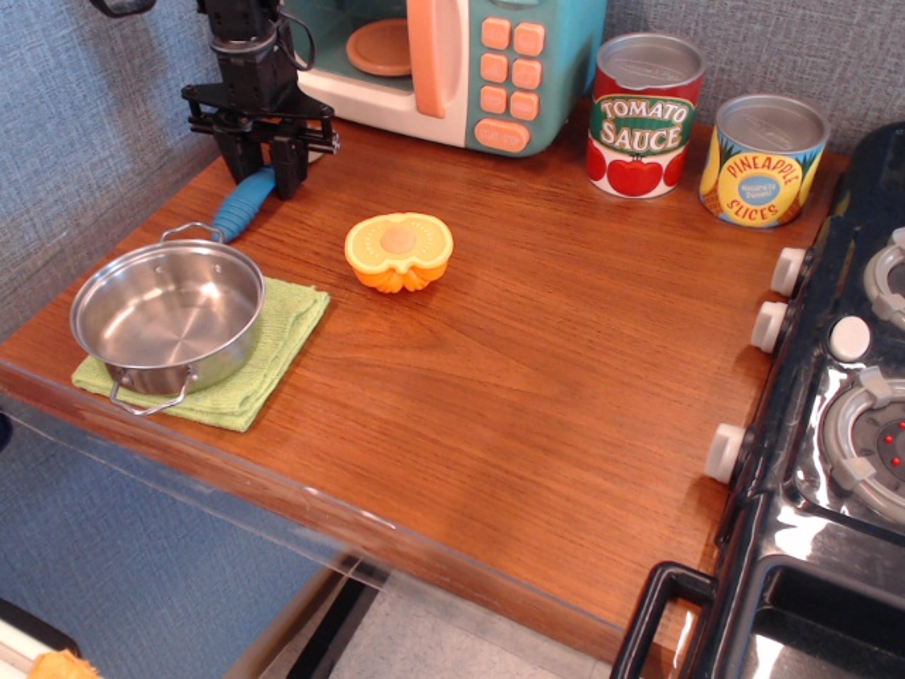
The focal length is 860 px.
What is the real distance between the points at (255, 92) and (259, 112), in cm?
1.4
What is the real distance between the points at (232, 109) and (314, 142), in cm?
5.4
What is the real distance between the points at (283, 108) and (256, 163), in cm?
6.6
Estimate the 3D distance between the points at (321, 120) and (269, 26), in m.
0.06
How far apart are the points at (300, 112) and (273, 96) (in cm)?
1.9
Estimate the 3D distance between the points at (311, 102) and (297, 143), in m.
0.03
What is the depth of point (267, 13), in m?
0.50
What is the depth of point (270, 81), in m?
0.52
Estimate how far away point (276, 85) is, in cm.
53.1
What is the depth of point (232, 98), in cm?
52.9
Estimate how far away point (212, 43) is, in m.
0.50
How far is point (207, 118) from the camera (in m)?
0.56
